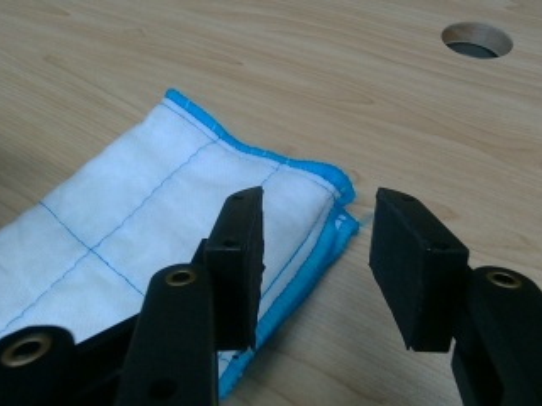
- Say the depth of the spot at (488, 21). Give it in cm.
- Roughly 28.1 cm
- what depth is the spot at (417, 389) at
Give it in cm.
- Roughly 13.5 cm
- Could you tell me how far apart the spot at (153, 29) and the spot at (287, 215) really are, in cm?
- Roughly 22.3 cm
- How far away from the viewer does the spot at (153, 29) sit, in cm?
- Roughly 30.0 cm
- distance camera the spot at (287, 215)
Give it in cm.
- Roughly 16.7 cm
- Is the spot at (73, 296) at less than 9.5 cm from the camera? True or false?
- False
